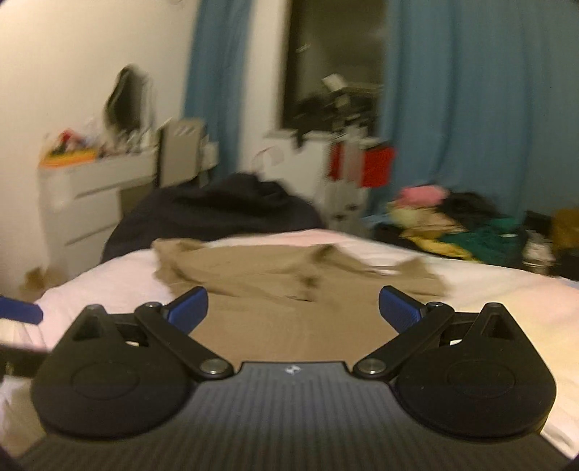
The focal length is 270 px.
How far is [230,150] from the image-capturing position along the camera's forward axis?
194.4 centimetres

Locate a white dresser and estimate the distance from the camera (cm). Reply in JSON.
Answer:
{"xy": [91, 203], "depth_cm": 95.4}

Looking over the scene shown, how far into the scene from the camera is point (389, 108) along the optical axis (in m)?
1.33

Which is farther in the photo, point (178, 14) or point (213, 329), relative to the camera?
point (178, 14)

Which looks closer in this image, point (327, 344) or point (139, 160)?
point (327, 344)

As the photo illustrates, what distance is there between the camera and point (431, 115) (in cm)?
126.7

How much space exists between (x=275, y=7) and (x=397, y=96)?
1.16 meters

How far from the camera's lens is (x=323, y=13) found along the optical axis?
1.50 meters

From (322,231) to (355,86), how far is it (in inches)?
54.30

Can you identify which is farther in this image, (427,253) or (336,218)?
(336,218)

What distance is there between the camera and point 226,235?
574mm

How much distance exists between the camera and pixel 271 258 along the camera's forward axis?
1.580 feet

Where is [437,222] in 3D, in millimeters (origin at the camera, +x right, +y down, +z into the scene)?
(648, -18, 1100)

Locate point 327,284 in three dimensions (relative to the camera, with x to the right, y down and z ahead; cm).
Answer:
(5.1, 9.2, 41.4)

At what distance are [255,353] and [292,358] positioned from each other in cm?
4.4

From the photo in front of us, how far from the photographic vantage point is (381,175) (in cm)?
119.2

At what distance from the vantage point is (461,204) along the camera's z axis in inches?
45.26

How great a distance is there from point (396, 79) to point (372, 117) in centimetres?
32.8
